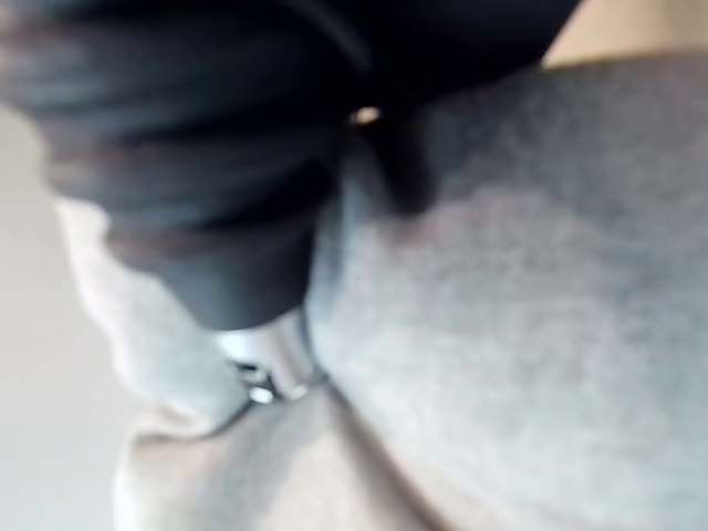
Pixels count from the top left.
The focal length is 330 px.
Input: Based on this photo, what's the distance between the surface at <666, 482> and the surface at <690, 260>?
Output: 0.029 m
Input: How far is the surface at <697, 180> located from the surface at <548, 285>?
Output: 0.022 m
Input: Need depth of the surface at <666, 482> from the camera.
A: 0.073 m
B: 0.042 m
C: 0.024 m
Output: B: 0.042 m
